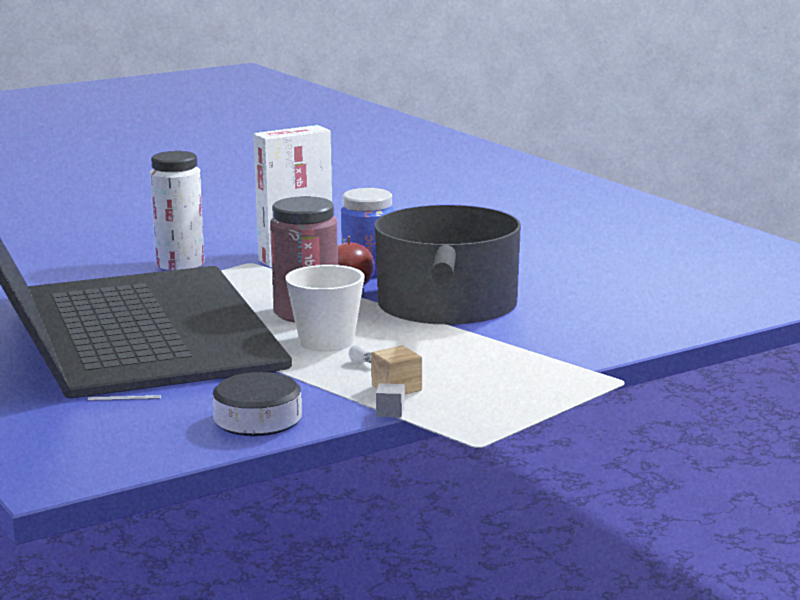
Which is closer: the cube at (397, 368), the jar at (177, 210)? Depth-wise, of the cube at (397, 368) and the jar at (177, 210), the nearer is the cube.
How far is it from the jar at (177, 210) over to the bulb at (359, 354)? distance from the jar at (177, 210) to the bulb at (359, 354) is roughly 0.41 m
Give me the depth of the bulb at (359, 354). Looking through the camera, the bulb at (359, 354) is about 1.64 m away.
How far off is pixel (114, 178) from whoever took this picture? Along the camera's viewing axis, pixel (114, 178) is 2.42 m out.
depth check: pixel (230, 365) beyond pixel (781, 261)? No
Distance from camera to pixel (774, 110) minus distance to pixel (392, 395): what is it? From the viewpoint, pixel (774, 110) is farther than pixel (392, 395) by approximately 2.54 m.
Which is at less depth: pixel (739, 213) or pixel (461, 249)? Checking pixel (739, 213) against pixel (461, 249), the one with less depth is pixel (461, 249).
